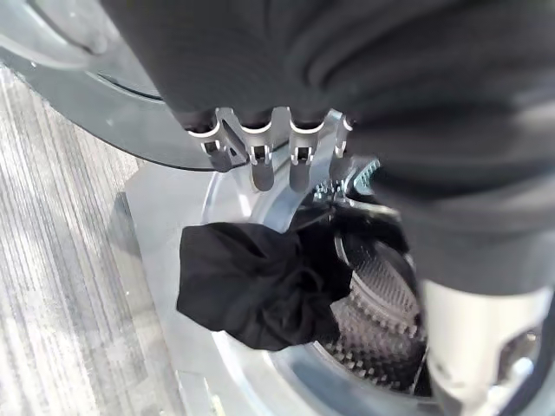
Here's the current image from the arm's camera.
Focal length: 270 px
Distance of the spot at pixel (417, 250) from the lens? Close to 7.3 cm.
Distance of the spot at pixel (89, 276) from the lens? Close to 51.1 cm.
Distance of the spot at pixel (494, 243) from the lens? Close to 6.2 cm.
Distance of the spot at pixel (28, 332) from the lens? Close to 41.7 cm.
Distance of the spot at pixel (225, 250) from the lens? Close to 35.9 cm.
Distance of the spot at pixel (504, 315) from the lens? Close to 7.0 cm.
